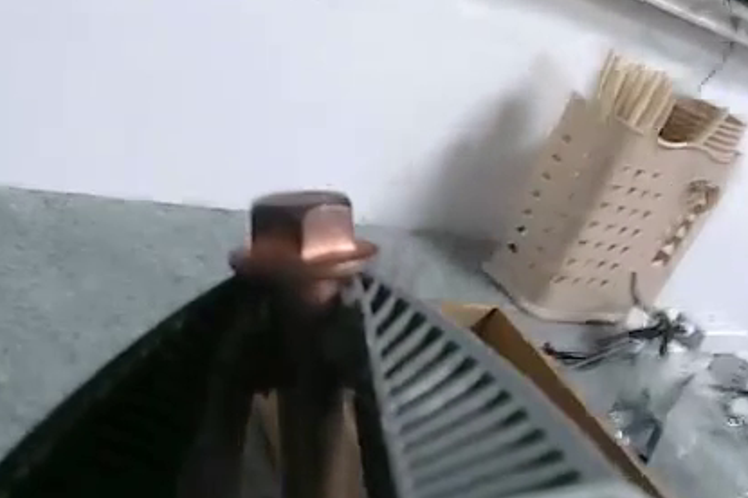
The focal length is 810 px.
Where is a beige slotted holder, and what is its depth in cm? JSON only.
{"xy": [617, 201], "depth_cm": 55.1}
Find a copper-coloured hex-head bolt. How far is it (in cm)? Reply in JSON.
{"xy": [303, 239], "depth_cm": 12.0}
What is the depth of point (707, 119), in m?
0.558
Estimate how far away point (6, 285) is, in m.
0.383
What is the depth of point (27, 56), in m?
0.437
